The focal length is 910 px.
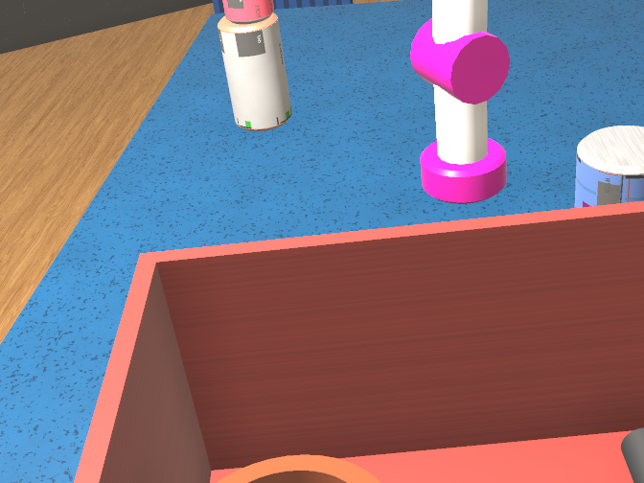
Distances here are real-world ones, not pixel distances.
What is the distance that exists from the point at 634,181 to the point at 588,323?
164mm

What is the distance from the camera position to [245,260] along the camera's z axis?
50.7cm

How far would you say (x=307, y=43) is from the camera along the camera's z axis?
4.059 ft

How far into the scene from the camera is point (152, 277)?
0.496 metres

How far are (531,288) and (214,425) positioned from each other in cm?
21.6

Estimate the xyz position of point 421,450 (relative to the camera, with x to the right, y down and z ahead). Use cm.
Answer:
(6.5, 13.6, 58.9)

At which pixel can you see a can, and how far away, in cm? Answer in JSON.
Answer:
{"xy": [256, 73], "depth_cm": 98.3}

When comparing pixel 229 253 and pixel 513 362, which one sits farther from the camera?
pixel 513 362

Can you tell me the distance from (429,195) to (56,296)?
0.351m

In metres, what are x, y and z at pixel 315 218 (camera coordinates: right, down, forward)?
(-0.006, -0.021, 0.852)

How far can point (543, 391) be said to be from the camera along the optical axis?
1.845 ft

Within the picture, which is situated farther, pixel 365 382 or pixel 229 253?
pixel 365 382

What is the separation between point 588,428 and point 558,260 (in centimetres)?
13.7

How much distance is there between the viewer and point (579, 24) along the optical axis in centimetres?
118.2

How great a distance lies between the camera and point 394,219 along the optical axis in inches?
32.84

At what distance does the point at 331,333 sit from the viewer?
535 millimetres

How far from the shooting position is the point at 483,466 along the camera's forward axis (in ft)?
1.876
